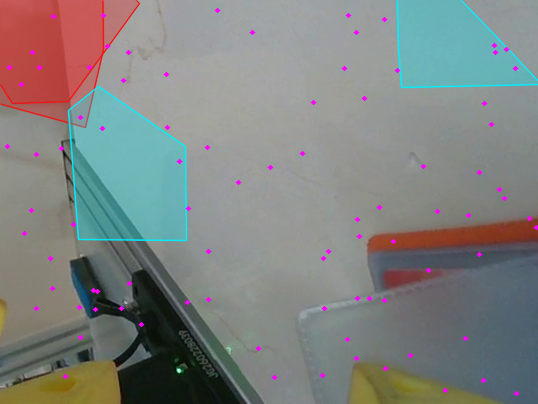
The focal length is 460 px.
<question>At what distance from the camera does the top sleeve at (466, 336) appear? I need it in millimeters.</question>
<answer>126</answer>
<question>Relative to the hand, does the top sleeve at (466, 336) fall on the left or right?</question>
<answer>right</answer>
